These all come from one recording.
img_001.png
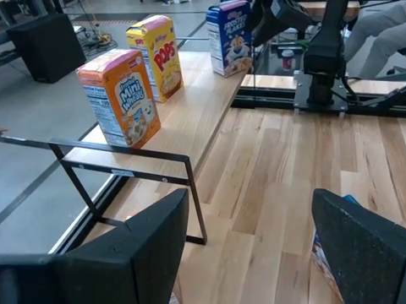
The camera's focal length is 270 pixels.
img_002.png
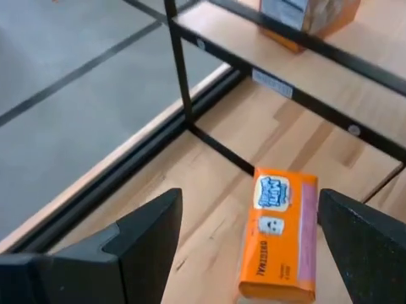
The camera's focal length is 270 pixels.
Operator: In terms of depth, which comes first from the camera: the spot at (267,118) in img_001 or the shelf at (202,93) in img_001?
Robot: The shelf at (202,93) in img_001.
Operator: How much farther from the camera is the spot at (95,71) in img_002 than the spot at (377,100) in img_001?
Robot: 110.5cm.
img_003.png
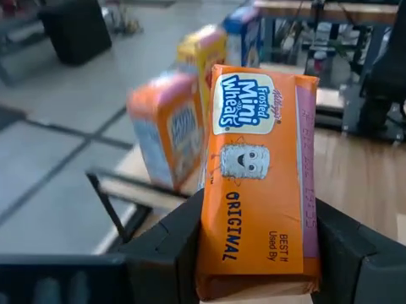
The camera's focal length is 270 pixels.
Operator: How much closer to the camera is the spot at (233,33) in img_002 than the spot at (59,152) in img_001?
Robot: 18.9cm.
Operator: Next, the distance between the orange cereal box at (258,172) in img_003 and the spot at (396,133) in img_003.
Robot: 62.2cm.
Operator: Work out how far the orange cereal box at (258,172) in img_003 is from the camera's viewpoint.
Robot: 7.6cm.
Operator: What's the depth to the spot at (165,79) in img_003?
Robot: 29.8cm.
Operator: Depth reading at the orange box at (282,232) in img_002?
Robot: 14.5cm.
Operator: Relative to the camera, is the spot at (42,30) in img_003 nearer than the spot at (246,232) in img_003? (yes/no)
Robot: No.
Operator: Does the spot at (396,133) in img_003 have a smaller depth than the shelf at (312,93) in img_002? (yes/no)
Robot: No.
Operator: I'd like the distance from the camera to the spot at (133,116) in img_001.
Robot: 37.4cm.
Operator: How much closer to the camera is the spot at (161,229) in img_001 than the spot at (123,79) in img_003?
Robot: 278.5cm.
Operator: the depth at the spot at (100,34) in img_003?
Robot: 333.7cm.
